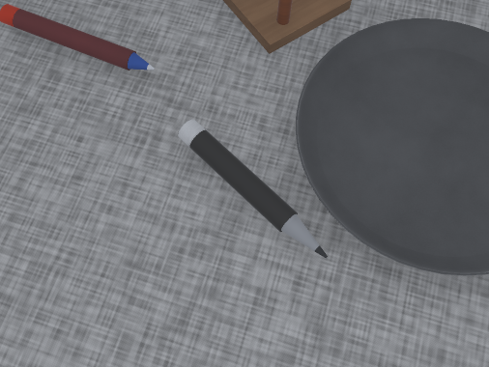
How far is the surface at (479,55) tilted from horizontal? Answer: 29°
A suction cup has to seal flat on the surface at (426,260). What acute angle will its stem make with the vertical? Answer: 32°
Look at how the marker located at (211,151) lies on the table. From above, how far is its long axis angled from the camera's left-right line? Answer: 45°
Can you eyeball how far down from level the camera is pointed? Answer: 66°
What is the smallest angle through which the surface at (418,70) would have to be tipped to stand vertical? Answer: 90°
